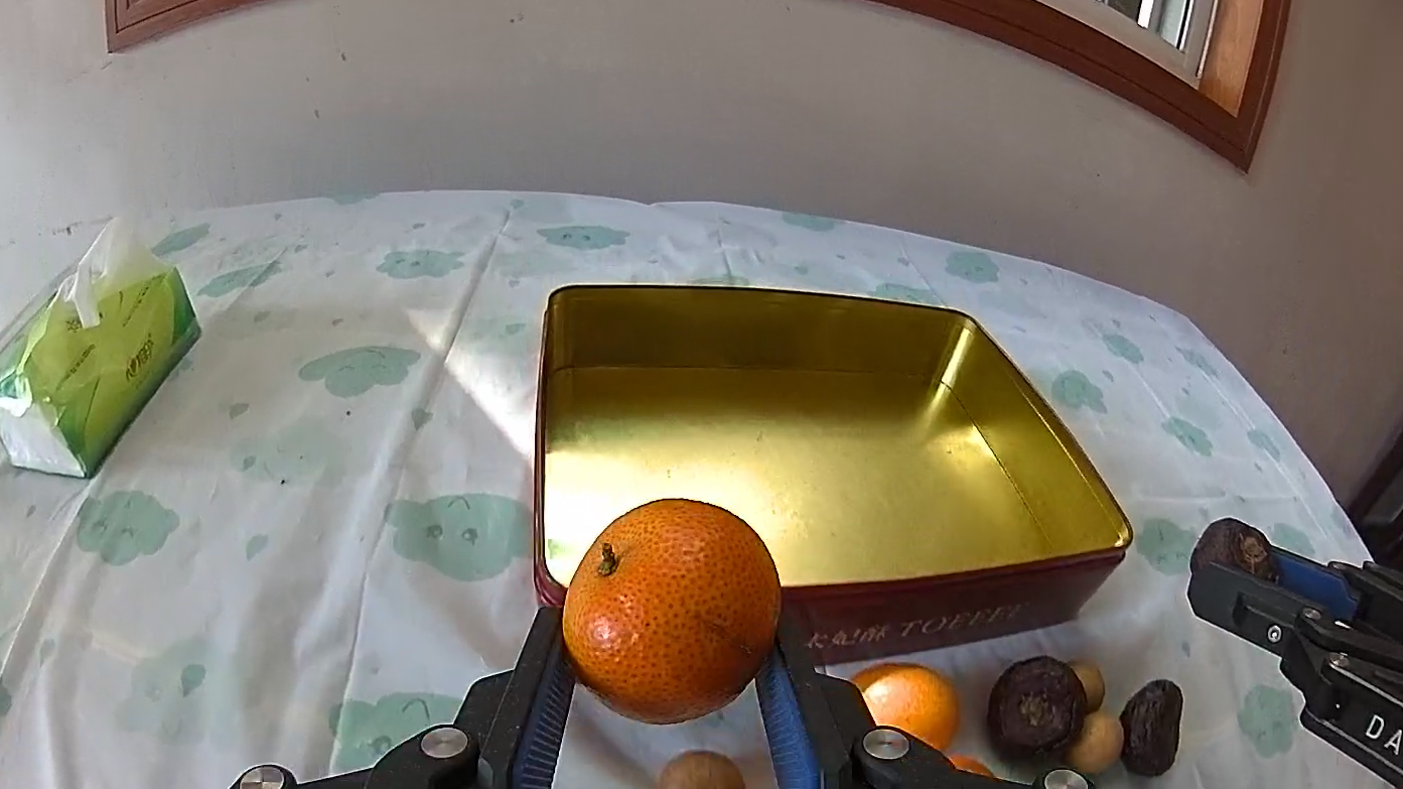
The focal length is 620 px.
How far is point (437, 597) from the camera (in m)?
0.215
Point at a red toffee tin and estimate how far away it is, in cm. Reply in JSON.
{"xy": [952, 619], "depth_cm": 20.3}
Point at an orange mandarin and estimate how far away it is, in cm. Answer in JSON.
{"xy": [672, 611], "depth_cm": 10.0}
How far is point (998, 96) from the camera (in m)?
0.531
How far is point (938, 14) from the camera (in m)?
0.471
